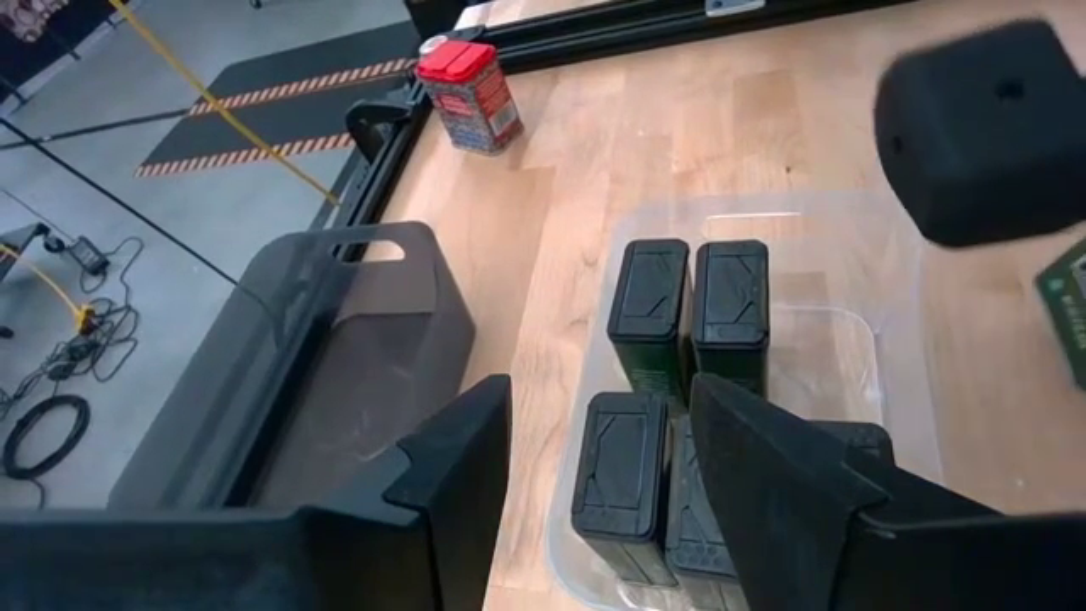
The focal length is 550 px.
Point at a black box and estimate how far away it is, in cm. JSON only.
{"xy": [620, 493], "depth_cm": 19.8}
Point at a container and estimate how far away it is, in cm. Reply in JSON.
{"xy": [842, 240], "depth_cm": 33.7}
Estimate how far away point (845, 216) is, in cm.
34.7
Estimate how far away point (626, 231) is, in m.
0.393
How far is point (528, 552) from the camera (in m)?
0.281
